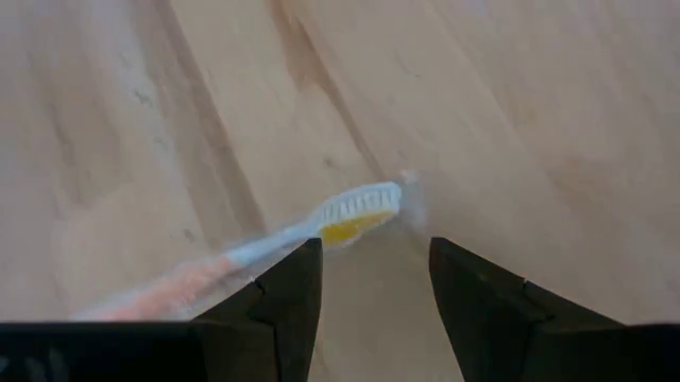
Report the depth value at pixel (62, 276).
About 15.0 cm from the camera.
What's the distance to pixel (13, 145) from the camera position?
Roughly 16.4 cm from the viewpoint.
how far away is pixel (29, 248) from the camera in this shot
Pixel (29, 248) sits about 15.5 cm away.
What is the depth value of pixel (17, 266)?
15.6 cm.
